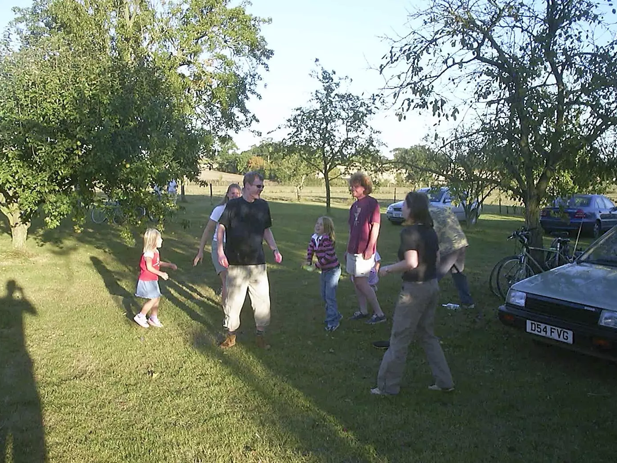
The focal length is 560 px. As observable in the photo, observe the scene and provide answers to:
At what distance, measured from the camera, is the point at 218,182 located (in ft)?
184

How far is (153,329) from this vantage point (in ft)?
22.7

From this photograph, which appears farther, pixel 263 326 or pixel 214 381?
pixel 263 326

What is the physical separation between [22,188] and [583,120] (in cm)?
997

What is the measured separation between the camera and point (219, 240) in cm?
586

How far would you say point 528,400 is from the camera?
4836mm

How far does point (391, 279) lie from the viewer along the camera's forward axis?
10501mm

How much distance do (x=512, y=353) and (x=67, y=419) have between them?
4456 millimetres

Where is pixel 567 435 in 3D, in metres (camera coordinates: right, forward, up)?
(1.92, 4.19, -1.51)

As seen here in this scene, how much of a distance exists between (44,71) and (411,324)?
9.64 m

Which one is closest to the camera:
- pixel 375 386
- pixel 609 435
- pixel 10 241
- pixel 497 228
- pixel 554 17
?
pixel 609 435

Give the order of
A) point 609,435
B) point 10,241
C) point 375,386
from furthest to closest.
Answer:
1. point 10,241
2. point 375,386
3. point 609,435

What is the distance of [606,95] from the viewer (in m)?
7.71

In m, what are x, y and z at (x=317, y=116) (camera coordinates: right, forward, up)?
(0.36, 23.77, 4.84)

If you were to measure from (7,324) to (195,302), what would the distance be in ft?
8.43

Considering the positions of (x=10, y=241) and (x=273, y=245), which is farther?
(x=10, y=241)

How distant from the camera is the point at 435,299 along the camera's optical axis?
4.78m

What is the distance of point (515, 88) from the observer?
8055 millimetres

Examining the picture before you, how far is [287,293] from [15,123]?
623 cm

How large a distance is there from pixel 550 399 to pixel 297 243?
452 inches

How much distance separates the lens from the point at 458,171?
895 centimetres

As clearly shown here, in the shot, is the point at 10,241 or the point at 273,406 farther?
the point at 10,241

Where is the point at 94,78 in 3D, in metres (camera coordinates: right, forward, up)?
(-4.38, 11.49, 3.12)
